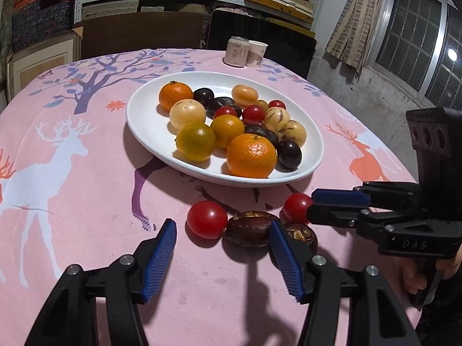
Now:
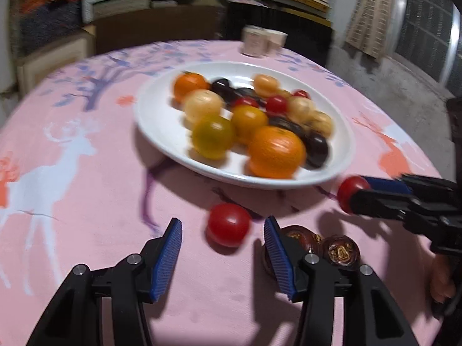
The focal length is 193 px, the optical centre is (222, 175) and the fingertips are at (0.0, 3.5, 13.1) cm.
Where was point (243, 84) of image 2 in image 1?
[223, 93]
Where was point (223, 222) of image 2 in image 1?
[204, 217]
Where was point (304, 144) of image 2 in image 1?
[276, 149]
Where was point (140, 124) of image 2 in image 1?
[130, 127]
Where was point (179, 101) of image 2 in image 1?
[165, 108]
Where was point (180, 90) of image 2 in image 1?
[166, 98]
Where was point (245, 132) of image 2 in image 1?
[224, 138]
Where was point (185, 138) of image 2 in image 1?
[171, 141]
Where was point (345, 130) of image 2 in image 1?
[317, 137]
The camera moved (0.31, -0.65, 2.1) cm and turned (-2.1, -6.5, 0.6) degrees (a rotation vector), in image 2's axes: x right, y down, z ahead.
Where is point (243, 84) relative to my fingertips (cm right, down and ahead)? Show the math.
In image 1: (223, 93)
Lens distortion: small
Without the rotation = (223, 93) rotated by (2.1, 6.5, -0.6) degrees = (244, 84)
Shift in x = 244 - 243 = 1 px, too small to triangulate
Depth ~ 28.4 cm
Right of the camera ~ 3.3 cm
Down from the camera ~ -14.5 cm
From the fingertips = (right, down, depth) - fingertips = (3.3, -14.5, 28.4) - (0.0, 3.5, 13.1) = (3.3, -18.0, 15.3) cm
Between the fingers? no
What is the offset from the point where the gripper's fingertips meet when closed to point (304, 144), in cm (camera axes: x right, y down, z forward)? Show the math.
In image 1: (276, 149)
Lens distortion: small
Without the rotation = (276, 149) rotated by (2.1, 6.5, -0.6) degrees = (301, 140)
Shift in y = 140 - 144 = -4 px, too small to triangulate
Depth ~ 17.4 cm
Right of the camera ~ 7.9 cm
Down from the camera ~ -3.0 cm
From the fingertips = (right, down, depth) - fingertips = (7.9, -3.0, 17.4) - (0.0, 3.5, 13.1) = (7.9, -6.5, 4.3) cm
Between the fingers? no
